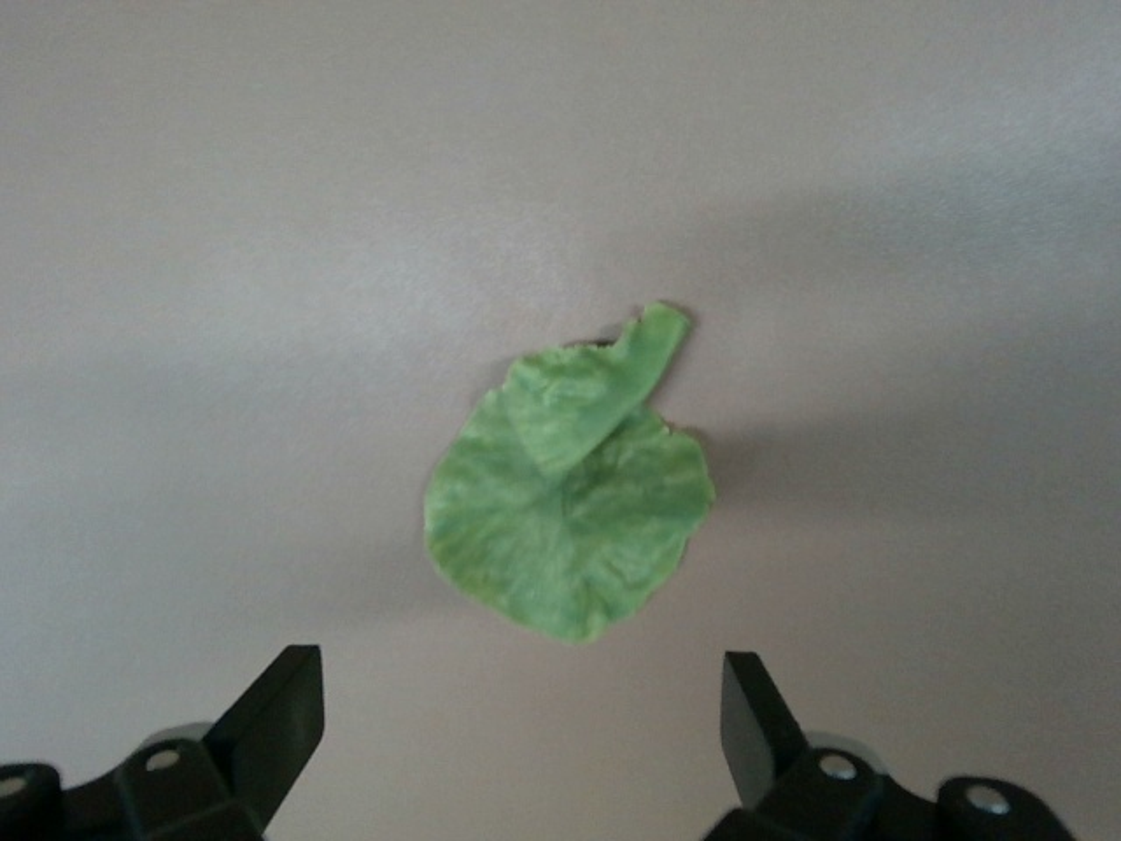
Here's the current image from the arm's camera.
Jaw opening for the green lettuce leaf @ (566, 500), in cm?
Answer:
About 9.7 cm.
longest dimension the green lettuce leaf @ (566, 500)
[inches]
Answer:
About 5.6 in.
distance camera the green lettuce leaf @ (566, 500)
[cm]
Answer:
About 26.7 cm.
